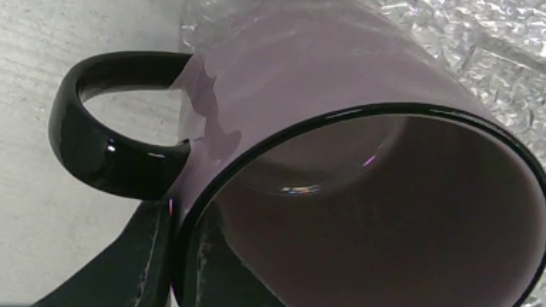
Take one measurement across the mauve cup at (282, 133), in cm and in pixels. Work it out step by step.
Physical size: about 12.4 cm
Endpoints: (140, 52), (536, 278)
Apparent size = sqrt((536 - 140)^2 + (278 - 52)^2) = 456 px
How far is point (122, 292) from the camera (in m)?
0.083
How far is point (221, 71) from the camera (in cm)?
15.7
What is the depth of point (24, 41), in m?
0.202
